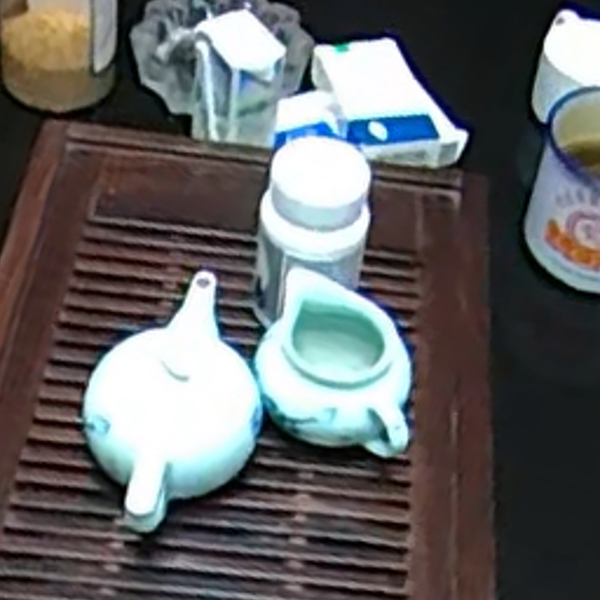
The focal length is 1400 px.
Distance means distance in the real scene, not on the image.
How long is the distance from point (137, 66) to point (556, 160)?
31.1cm

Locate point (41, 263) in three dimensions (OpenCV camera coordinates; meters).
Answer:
(-0.153, -0.022, 0.827)

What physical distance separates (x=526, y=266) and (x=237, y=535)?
0.347 metres

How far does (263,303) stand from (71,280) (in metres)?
0.124

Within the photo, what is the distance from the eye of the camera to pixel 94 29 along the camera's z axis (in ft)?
3.079

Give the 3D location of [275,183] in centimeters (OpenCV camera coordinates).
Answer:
(-1.3, -6.2, 74.2)

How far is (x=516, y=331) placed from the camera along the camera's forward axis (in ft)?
3.215

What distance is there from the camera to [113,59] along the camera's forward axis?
1000 millimetres

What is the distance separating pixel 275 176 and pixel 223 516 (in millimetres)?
180

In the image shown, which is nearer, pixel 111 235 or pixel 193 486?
pixel 193 486

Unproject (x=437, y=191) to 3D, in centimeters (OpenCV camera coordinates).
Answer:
(8.7, -7.0, 88.7)

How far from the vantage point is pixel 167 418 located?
678 millimetres

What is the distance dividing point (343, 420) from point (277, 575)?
84 mm

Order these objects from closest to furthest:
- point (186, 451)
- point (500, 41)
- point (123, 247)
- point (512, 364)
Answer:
point (186, 451) < point (123, 247) < point (512, 364) < point (500, 41)

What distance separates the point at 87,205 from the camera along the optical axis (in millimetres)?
869

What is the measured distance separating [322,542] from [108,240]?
241 millimetres

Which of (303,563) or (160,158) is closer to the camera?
(303,563)

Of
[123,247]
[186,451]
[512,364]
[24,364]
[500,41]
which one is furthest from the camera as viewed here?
[500,41]

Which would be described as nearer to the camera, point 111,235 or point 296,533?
point 296,533

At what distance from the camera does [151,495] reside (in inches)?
26.19

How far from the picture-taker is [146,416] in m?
0.679

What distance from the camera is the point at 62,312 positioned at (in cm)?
80.7

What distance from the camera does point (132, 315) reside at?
0.806 meters
